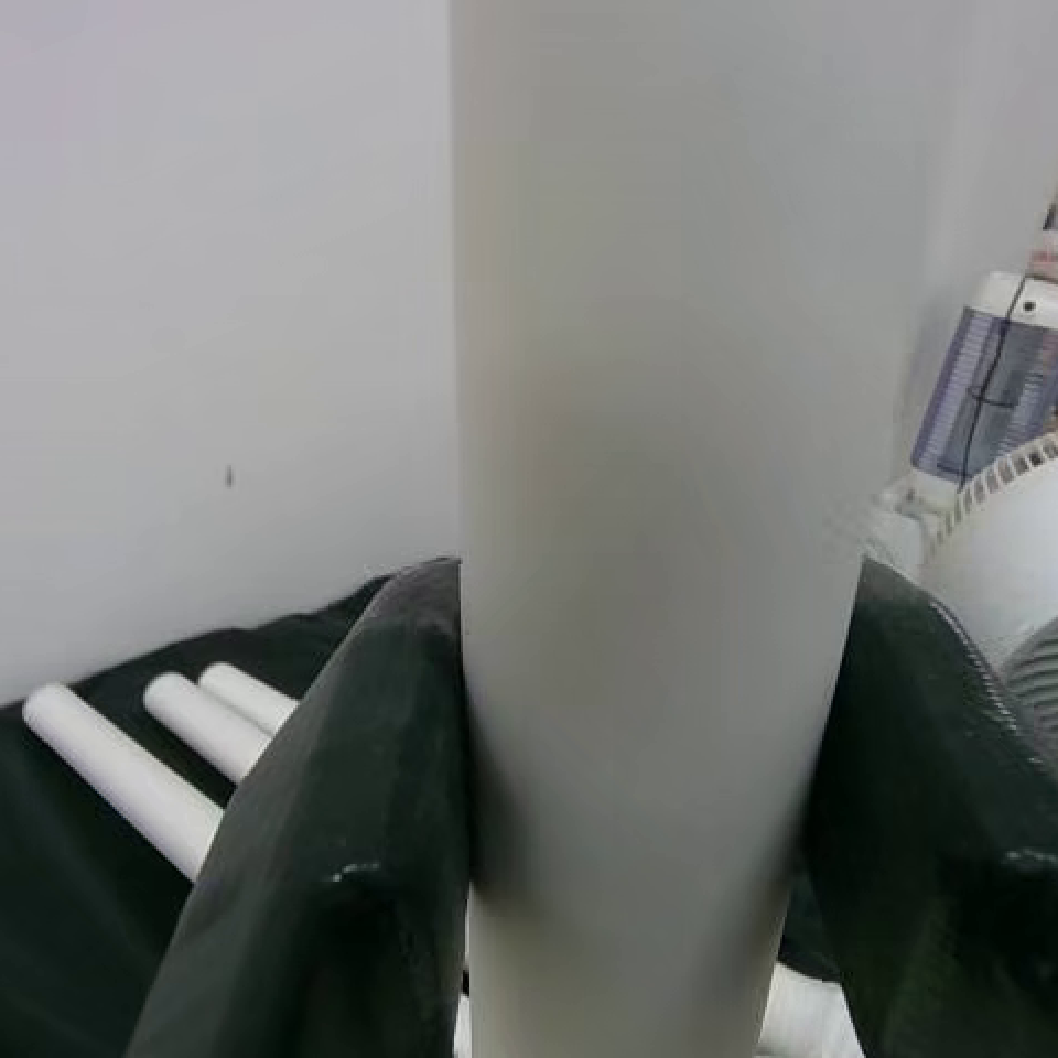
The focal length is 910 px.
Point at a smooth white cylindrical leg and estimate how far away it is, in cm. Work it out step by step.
Location: (58, 717)
Edge pixels: (104, 796), (147, 750)
Apparent size = √((147 - 104)² + (796 - 750)²) = 63 px
Actual size ≈ 2.9 cm
Distance = focal length × actual size / apparent size = 910 × 2.9 / 63 = 41.9 cm
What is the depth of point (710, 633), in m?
0.062
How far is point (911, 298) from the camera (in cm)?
6.1
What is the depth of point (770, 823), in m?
0.071
